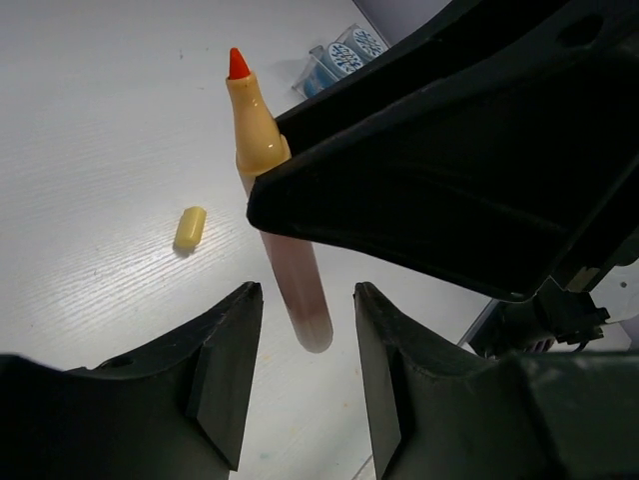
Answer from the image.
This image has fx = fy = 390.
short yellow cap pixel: (x=190, y=228)
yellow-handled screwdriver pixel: not found
